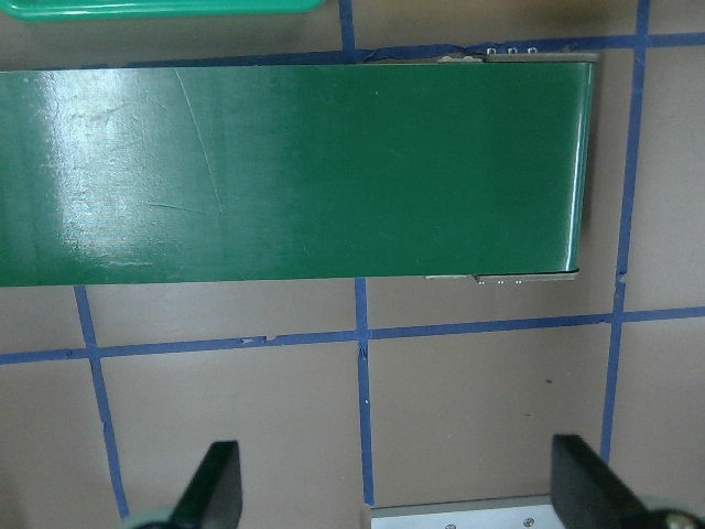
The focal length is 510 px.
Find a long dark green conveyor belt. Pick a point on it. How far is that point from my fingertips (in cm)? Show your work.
Where the fingertips would meet: pixel (392, 449), depth ≈ 16.0 cm
Long dark green conveyor belt: pixel (150, 175), depth ≈ 36.0 cm
Ahead = object depth − fingertip depth = 36.0 − 16.0 = 20.0 cm
Right of the fingertips ≈ -15.5 cm
Down from the fingertips ≈ -12.0 cm
Total distance = √(ahead² + right² + down²) = √(20.0² + (-15.5)² + (-12.0)²) = 28.0 cm
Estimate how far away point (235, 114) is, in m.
0.350
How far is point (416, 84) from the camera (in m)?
0.349
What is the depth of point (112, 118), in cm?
34.9
